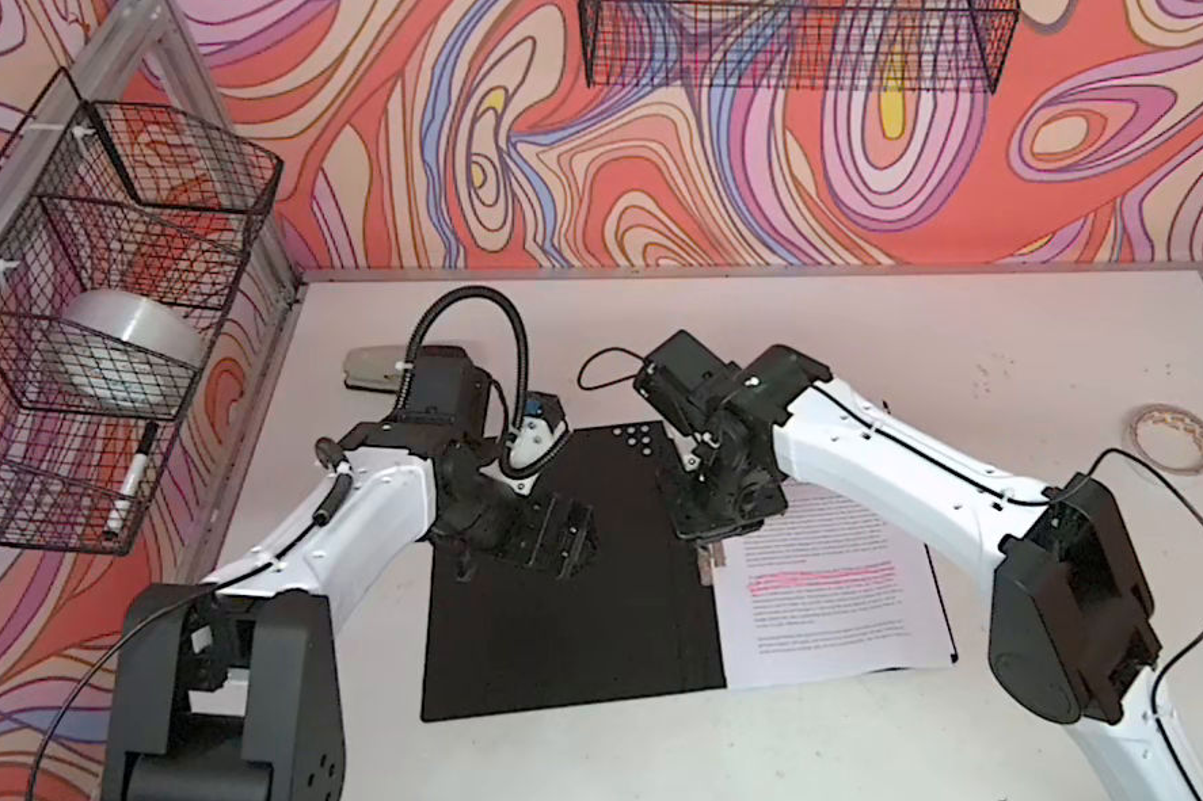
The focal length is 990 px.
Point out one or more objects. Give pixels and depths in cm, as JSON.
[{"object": "grey tape roll in basket", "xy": [175, 338], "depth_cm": 75.0}]
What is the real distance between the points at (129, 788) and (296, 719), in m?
0.08
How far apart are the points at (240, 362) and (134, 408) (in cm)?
43.2
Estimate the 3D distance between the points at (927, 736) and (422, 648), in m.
0.47
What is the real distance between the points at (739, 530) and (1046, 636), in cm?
33.9
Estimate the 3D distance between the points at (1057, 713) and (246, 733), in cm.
44.2
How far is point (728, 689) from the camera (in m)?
0.89
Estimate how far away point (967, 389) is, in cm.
112.6
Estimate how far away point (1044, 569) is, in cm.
54.8
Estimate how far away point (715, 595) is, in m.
0.95
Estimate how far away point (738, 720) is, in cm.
88.1
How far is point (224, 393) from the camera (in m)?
1.13
